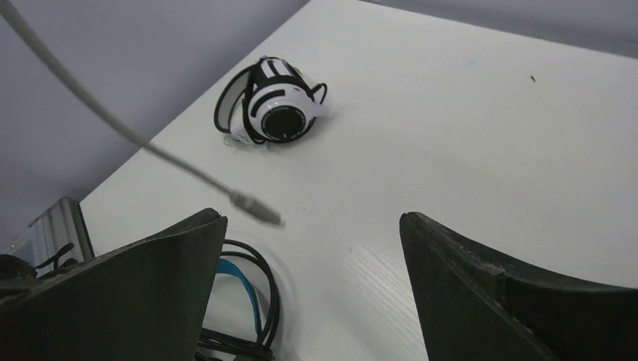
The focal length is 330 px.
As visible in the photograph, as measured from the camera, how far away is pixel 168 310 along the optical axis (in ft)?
0.313

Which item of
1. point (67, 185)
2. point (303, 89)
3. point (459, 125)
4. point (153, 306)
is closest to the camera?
point (153, 306)

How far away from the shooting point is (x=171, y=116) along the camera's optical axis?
73.4cm

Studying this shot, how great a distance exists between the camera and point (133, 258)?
8.8 centimetres

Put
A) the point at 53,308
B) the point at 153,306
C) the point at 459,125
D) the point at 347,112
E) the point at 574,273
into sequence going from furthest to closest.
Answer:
the point at 347,112, the point at 459,125, the point at 574,273, the point at 153,306, the point at 53,308

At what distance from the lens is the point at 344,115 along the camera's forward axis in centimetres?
50.8

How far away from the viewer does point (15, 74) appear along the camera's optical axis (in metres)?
0.538

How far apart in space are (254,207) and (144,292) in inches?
15.54

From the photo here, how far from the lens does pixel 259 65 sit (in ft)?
1.634

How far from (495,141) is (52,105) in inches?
28.89

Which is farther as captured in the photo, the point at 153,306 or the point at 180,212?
the point at 180,212

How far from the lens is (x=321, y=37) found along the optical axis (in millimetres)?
651

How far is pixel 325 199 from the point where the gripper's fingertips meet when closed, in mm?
288

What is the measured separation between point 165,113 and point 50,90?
0.670 ft

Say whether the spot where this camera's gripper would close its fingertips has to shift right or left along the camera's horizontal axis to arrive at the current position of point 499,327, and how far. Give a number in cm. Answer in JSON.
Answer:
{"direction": "right", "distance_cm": 4.3}

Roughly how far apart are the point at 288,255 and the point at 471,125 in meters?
0.287

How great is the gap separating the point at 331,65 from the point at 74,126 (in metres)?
0.511

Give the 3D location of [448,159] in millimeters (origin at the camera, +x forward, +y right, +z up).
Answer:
(400, 163, 24)

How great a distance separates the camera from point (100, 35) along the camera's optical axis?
1.906 ft

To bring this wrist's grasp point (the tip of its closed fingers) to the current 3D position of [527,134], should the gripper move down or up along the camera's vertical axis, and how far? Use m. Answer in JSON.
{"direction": "up", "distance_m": 0.070}

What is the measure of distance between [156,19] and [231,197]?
1.324 feet

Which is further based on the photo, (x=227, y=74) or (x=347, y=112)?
(x=227, y=74)

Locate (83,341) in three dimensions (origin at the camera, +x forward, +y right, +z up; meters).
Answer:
(0.062, -0.045, -0.032)

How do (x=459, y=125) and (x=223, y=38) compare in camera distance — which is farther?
(x=223, y=38)

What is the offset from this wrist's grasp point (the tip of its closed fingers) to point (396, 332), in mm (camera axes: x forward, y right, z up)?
(171, 81, -133)

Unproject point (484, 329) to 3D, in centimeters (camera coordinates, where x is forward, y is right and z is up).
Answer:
(7.7, 4.0, -3.6)

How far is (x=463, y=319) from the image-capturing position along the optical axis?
8.7 cm
